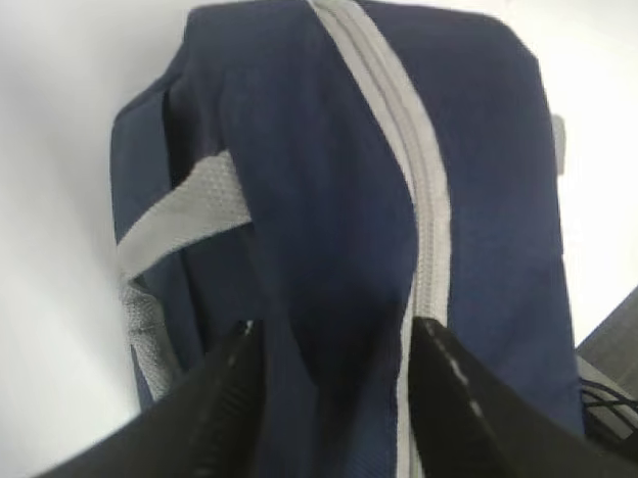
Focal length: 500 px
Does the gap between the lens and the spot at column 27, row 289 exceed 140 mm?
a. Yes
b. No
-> a.
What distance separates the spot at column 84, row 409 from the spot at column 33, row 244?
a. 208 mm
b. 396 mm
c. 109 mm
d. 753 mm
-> c.
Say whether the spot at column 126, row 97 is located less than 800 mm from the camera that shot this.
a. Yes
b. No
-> a.
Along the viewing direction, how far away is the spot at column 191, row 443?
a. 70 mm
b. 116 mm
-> a.
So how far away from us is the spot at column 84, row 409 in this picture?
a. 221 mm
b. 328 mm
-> b.
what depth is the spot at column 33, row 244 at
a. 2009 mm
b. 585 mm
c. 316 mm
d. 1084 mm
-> c.
